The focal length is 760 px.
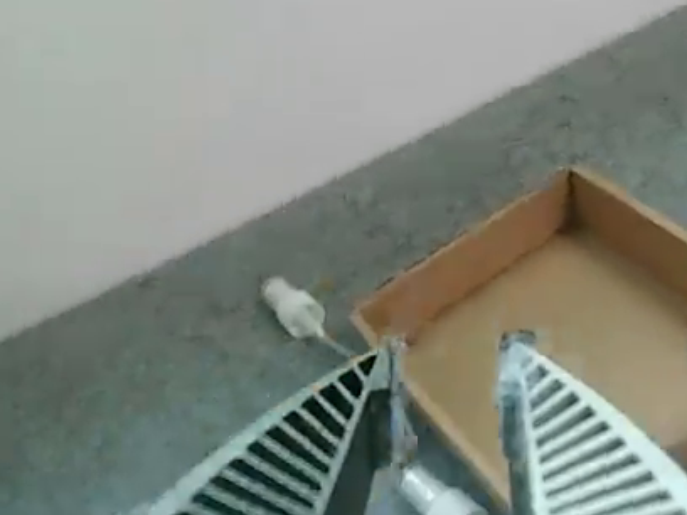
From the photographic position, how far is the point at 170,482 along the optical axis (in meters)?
0.403

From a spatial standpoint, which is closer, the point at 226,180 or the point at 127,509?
the point at 127,509

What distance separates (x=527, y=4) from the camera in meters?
0.516

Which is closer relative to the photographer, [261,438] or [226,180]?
[261,438]

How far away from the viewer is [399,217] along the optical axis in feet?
1.573

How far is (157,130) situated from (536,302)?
25.1 centimetres

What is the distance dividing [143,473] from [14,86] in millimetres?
221

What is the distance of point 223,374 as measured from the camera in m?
0.439

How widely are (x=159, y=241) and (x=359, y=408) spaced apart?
422mm

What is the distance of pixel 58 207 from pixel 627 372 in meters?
0.345

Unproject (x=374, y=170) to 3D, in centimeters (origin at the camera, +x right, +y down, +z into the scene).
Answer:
(2.1, -6.0, 52.0)

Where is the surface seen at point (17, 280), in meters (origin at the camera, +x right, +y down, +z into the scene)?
(-0.203, 0.014, 0.502)

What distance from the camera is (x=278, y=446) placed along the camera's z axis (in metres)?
0.107

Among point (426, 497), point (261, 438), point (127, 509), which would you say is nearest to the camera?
point (261, 438)

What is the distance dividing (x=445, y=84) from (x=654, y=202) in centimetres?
17.3

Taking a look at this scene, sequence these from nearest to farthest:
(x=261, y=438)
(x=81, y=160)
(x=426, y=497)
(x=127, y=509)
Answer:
1. (x=261, y=438)
2. (x=426, y=497)
3. (x=127, y=509)
4. (x=81, y=160)

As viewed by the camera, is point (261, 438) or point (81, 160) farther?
point (81, 160)

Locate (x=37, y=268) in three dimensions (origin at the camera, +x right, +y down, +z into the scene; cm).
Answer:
(-19.1, 0.7, 50.2)

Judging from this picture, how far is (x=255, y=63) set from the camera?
1.550 feet

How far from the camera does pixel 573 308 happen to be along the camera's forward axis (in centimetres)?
39.3

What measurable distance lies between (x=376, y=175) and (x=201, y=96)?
0.407 ft

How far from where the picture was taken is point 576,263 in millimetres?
412

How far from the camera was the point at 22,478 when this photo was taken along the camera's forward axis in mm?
437
